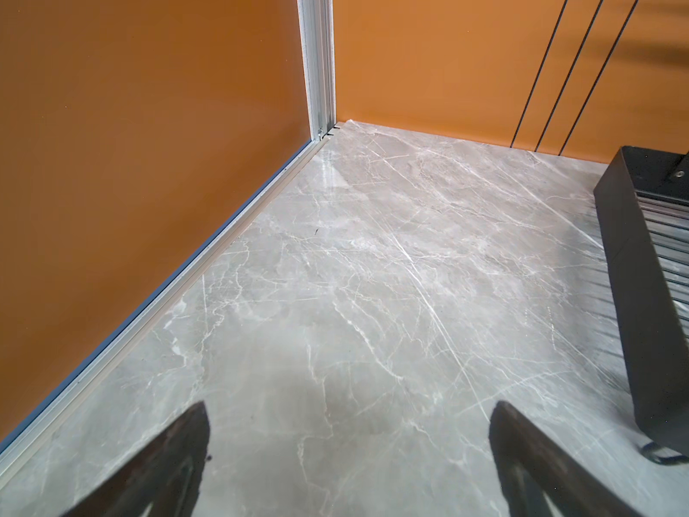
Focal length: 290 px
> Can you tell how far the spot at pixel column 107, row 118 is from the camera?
22.1 centimetres.
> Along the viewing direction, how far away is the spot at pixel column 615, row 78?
37.6 centimetres.
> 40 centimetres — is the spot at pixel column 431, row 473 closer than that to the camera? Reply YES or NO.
YES.
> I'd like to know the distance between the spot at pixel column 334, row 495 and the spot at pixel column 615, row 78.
55.4 centimetres.
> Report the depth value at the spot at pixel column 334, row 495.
17.3 centimetres.
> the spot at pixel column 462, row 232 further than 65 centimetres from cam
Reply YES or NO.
NO.
